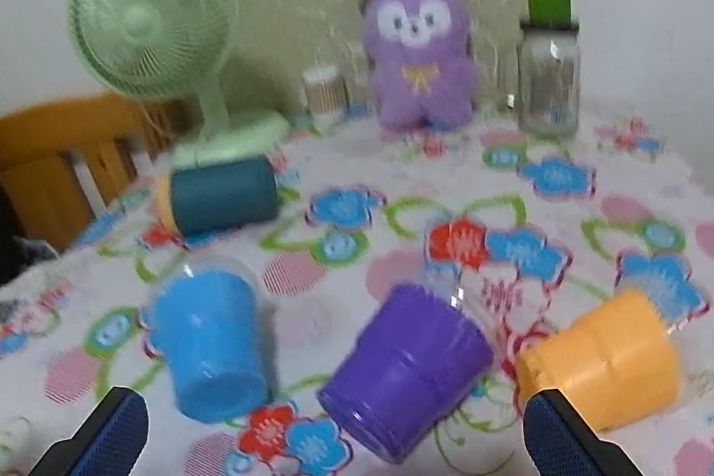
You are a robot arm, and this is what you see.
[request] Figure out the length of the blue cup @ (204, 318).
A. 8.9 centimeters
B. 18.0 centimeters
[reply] A.
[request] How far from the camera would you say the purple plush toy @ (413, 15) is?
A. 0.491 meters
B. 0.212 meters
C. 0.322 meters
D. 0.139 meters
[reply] A.
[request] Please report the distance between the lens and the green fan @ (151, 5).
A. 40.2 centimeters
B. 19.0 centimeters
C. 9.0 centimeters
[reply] A.
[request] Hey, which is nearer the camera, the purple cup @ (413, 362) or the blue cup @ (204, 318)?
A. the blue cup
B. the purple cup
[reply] B.
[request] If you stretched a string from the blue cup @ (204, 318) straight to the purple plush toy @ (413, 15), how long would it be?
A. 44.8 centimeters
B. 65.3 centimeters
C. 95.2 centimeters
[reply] A.
